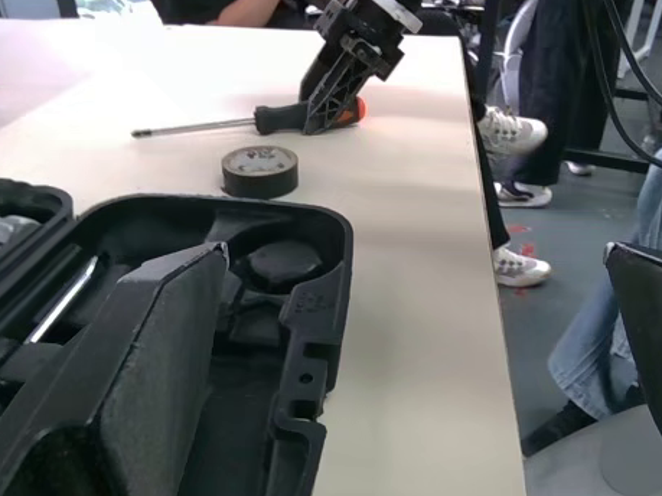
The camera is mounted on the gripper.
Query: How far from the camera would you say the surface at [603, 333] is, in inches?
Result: 31.1 inches.
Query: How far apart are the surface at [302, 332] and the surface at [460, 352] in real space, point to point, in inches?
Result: 2.7 inches.
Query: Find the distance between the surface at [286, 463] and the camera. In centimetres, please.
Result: 16.9 centimetres.
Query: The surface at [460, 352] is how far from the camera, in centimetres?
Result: 23.9 centimetres.
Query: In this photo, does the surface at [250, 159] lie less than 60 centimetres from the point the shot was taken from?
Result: Yes.
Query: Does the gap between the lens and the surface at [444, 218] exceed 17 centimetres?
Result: Yes.
